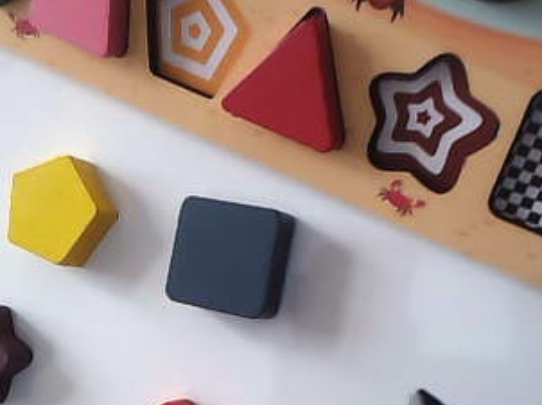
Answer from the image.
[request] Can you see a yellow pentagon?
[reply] Yes
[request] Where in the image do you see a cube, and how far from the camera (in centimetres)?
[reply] 230,257, 23.6cm
